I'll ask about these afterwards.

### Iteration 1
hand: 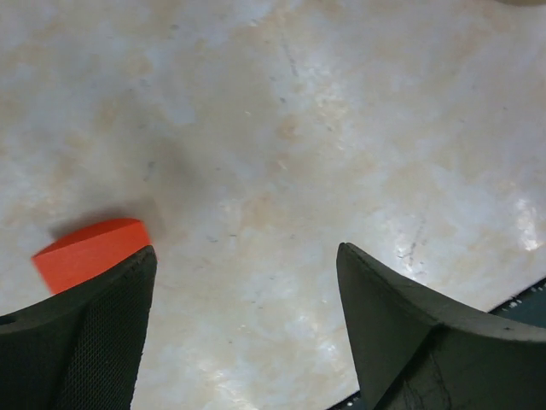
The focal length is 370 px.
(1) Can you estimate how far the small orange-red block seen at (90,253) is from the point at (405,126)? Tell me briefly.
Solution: Estimated: 180 mm.
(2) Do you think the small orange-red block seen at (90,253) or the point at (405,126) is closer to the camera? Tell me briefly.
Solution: The small orange-red block seen at (90,253), I think.
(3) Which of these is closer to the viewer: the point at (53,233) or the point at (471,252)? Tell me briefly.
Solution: The point at (53,233) is the nearer one.

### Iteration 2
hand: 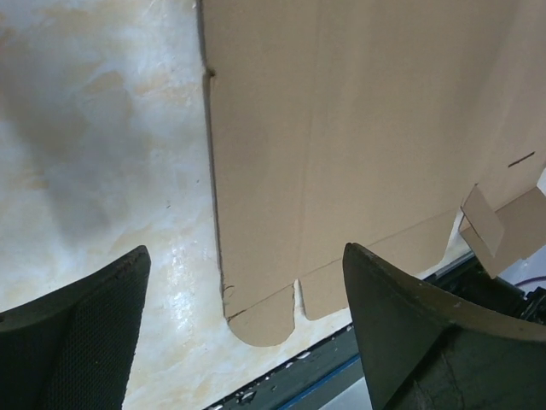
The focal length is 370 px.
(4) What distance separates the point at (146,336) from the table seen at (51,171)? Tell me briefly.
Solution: ~113 mm
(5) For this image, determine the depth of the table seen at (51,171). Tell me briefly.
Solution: Close to 131 mm.

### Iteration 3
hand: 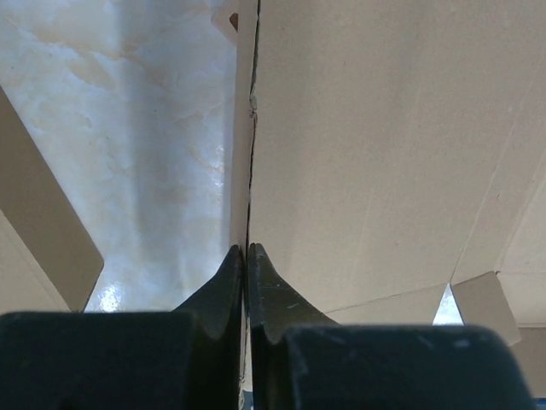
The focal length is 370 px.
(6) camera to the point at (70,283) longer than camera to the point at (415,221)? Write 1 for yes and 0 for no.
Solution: 0
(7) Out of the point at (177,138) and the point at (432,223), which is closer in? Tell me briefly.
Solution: Closer: the point at (177,138)
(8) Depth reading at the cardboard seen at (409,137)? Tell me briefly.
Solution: Roughly 229 mm.
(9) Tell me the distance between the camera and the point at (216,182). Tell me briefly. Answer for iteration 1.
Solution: Looks like 192 mm.
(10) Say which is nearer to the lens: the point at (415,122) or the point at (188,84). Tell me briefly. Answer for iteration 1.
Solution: Going with the point at (188,84).

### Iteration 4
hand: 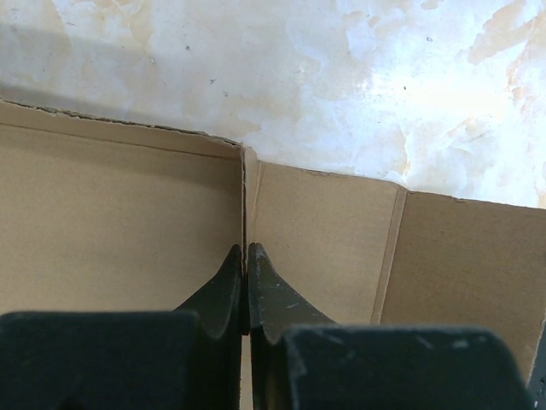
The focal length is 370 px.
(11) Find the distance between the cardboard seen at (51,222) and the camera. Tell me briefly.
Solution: Maybe 166 mm.
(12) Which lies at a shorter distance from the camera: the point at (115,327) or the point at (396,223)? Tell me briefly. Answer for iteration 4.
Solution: The closer one is the point at (115,327).
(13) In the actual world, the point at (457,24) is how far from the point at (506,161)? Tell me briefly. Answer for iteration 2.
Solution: It's about 232 mm.
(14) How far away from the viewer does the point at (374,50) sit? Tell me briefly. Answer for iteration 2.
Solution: Around 207 mm.
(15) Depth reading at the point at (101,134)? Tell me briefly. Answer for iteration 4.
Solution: Approximately 162 mm.
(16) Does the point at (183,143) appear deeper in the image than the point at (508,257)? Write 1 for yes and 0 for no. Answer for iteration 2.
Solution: 0
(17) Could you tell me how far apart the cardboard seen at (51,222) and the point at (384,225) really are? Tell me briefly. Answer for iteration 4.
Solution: Approximately 153 mm.
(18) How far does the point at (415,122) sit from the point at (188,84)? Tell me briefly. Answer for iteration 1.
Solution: approx 126 mm
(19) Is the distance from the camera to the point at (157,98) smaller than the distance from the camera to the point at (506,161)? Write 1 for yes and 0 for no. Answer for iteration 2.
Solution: 1
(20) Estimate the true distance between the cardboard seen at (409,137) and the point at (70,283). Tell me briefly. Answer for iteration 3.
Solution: About 228 mm, straight-line.
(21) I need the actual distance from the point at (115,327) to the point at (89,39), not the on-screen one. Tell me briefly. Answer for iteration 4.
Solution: ~174 mm
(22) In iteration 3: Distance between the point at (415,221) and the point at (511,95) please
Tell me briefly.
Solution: Somewhere around 98 mm.
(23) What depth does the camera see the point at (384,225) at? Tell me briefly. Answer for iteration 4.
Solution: It's about 164 mm away.
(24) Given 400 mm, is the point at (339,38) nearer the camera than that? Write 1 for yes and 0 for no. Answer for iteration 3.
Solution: 1
